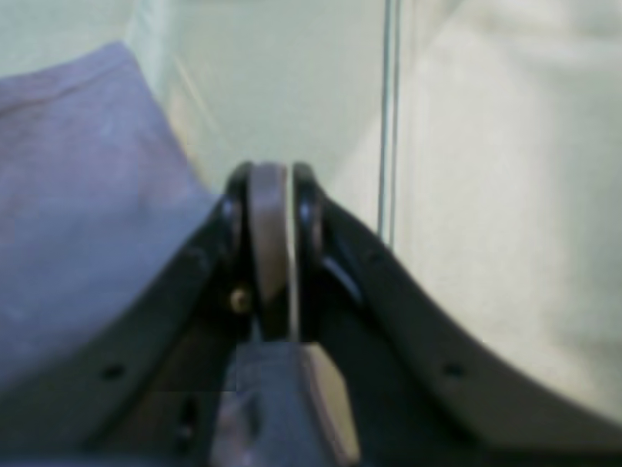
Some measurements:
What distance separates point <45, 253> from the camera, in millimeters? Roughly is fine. 166 mm
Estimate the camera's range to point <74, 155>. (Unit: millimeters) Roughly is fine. 185 mm
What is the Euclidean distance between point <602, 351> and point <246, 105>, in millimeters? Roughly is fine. 202 mm
